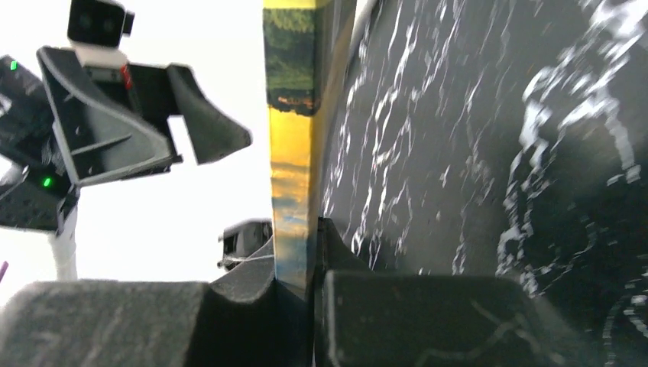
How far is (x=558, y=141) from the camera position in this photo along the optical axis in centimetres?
19.7

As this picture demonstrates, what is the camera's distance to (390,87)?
15.60 inches

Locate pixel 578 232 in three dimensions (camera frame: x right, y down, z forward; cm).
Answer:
(13.9, 2.5, 17.9)

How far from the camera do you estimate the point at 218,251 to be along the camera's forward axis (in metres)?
0.497

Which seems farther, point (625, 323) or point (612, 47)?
point (612, 47)

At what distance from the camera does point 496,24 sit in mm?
254

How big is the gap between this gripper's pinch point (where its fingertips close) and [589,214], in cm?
15.2

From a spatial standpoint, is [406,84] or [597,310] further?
[406,84]

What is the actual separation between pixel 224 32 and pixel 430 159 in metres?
0.561

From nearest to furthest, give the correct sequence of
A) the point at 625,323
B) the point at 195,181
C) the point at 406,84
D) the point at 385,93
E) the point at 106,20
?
the point at 625,323
the point at 106,20
the point at 406,84
the point at 385,93
the point at 195,181

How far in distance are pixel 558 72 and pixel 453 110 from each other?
0.091 meters

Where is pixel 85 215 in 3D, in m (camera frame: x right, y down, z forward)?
(-0.497, 0.059, 0.681)

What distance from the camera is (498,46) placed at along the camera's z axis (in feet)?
0.816

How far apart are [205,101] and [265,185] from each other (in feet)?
1.559

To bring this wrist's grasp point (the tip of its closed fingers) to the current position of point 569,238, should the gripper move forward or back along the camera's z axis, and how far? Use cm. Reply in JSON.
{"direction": "forward", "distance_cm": 3.4}

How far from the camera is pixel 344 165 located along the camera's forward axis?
498 mm

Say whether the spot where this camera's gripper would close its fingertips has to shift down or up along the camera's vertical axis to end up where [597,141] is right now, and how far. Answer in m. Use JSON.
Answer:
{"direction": "up", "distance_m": 0.042}

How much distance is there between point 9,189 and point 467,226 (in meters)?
0.412

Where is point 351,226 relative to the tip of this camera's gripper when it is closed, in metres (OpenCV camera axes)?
(0.044, 0.036, 0.298)

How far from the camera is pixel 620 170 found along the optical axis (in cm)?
16.5

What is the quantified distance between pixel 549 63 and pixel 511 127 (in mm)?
44

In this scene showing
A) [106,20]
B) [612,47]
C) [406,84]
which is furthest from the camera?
[406,84]

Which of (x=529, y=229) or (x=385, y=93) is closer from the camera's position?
(x=529, y=229)

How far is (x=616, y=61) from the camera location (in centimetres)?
17.4

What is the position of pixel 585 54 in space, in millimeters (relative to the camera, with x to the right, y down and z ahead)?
(150, -76, 188)

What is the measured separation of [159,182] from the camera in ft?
2.325

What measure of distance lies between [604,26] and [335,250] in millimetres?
202
